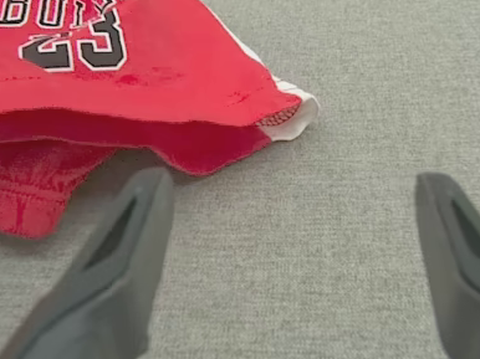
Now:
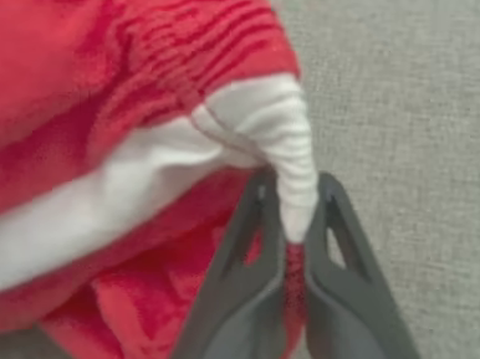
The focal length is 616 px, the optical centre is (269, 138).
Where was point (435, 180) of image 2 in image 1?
[330, 111]
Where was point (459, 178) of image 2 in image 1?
[346, 108]
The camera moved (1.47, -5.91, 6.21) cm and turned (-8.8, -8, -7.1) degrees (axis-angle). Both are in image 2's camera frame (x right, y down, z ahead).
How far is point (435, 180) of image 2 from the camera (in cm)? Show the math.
Match in image 1: (330, 111)
Lens distortion: small
With the camera's turn undone = (330, 111) rotated by (8.8, 8, 7.1) degrees = (430, 27)
Disparity in y = 27 - 180 = -153 px
Pixels from centre = 27 - 138 = -111 px
Depth = (focal length * move down - pixels from centre * move ahead) / disparity = (616 * (-5.91) - (-111) * 6.21) / (-153) = (-3640.56 - (-689.31)) / (-153) = -2951.25 / (-153) = 19.3 cm
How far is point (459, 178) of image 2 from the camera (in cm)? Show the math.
Match in image 1: (346, 108)
Lens distortion: small
With the camera's turn undone = (346, 108) rotated by (8.8, 8, 7.1) degrees = (447, 25)
Disparity in y = 25 - 178 = -153 px
Pixels from centre = 25 - 138 = -113 px
Depth = (focal length * move down - pixels from centre * move ahead) / disparity = (616 * (-5.91) - (-113) * 6.21) / (-153) = (-3640.56 - (-701.73)) / (-153) = -2938.83 / (-153) = 19.2 cm
